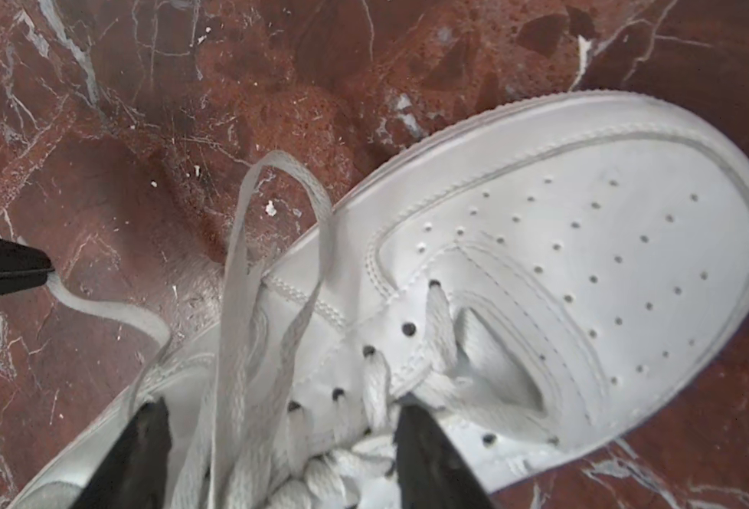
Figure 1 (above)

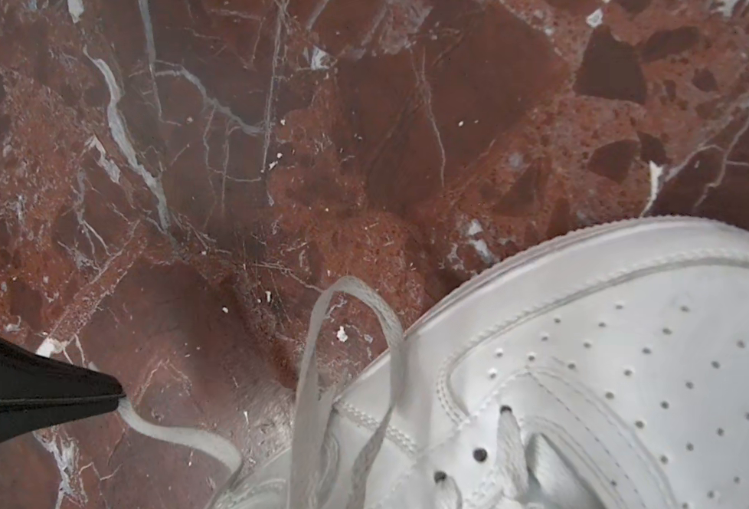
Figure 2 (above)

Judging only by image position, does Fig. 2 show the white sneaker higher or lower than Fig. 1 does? lower
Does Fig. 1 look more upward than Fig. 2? no
